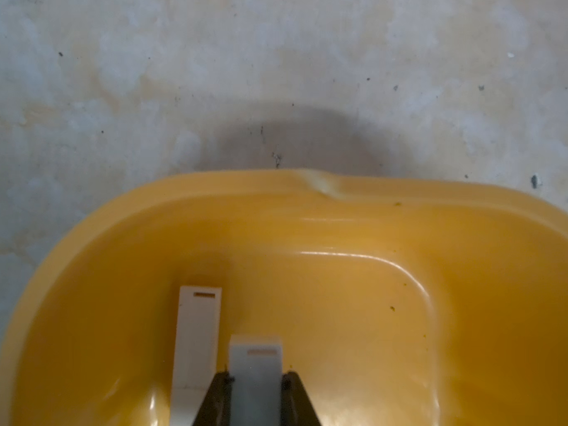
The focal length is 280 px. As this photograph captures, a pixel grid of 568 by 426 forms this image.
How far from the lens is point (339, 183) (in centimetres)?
7.2

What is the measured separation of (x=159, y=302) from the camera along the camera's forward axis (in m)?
0.12

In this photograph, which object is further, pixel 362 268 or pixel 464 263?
pixel 362 268

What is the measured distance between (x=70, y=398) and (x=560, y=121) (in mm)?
239

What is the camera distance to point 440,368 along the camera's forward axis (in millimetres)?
128

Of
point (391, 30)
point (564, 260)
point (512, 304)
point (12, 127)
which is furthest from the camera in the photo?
point (391, 30)

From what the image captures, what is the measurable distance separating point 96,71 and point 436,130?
0.17 metres

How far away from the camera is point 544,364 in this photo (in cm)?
9.4

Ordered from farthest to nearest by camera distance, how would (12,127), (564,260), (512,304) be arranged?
(12,127) > (512,304) > (564,260)

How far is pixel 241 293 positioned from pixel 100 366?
5.8cm

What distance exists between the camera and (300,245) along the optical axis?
12.6cm

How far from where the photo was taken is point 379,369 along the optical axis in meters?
0.13

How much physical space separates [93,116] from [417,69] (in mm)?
161

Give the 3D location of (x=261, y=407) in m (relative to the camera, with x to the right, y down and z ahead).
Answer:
(-0.007, 0.054, 0.079)

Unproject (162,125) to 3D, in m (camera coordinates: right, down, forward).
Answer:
(-0.059, -0.039, 0.132)

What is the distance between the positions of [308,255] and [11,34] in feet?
0.57

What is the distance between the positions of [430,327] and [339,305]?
4.3 cm

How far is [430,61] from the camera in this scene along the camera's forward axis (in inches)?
5.97

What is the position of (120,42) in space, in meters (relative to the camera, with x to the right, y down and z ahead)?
(-0.081, -0.078, 0.134)

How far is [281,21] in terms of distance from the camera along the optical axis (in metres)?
0.14

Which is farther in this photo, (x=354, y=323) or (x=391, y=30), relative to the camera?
(x=391, y=30)

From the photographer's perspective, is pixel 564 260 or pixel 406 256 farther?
pixel 406 256

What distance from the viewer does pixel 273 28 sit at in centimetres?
14.4
